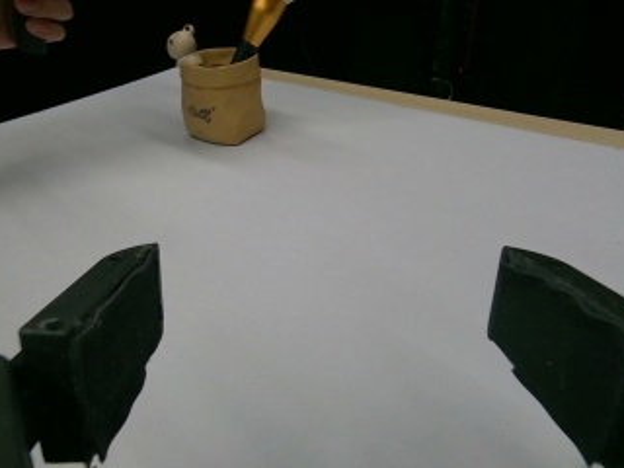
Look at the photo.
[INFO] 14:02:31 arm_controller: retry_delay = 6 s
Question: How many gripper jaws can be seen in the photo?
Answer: Two jaws

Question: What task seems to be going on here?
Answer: It looks like handling a brush and its holder on a table, though the exact task isn't clear.

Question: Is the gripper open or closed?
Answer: Open

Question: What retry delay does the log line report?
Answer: The log line reports a retry delay of 6 s.

Question: need width of the pot at x=221, y=96
(Unit: centimeters) Round it. Reply in plain English.
Answer: Something like 8 cm.

Question: If I'm looking through this camera, how far away is the pot at x=221, y=96 (centimeters)? Round it. Reply in plain English.
Answer: The camera is 39 cm from the pot at x=221, y=96.

